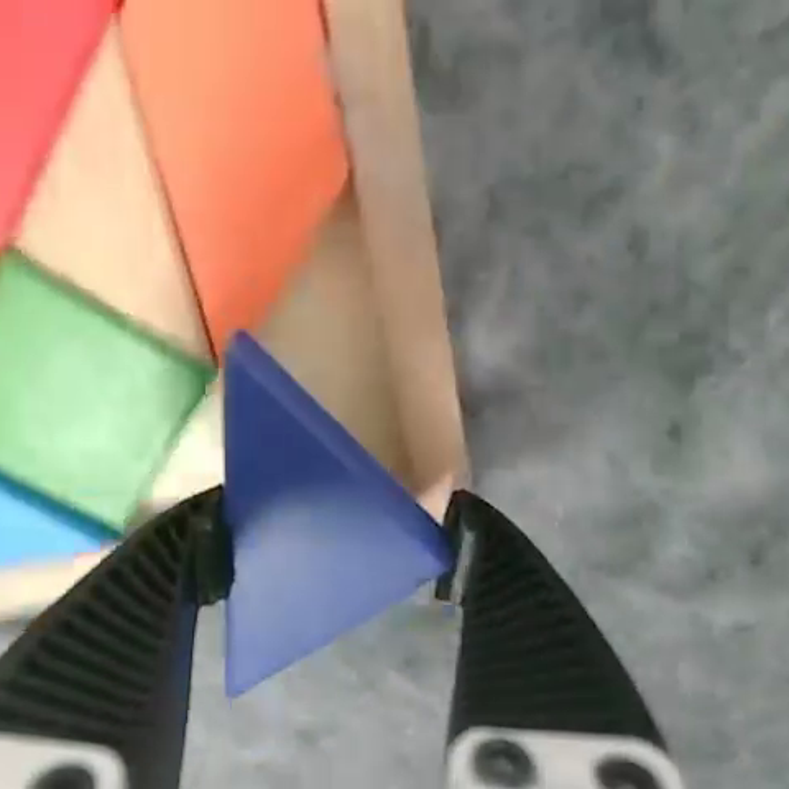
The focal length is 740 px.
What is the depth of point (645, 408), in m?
0.125
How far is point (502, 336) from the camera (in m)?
0.122
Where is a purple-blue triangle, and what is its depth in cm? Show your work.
Location: (334, 543)
Opposite edges: (226, 516), (426, 514)
Span in the image = √((426 − 226)² + (516 − 514)²) = 200 px
Physical span ≈ 3.0 cm
Depth = focal length × physical span ÷ span in the image = 740 × 3.0 ÷ 200 = 11.1 cm
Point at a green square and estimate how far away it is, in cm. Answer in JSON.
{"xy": [71, 403], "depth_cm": 12.3}
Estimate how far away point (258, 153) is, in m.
0.102
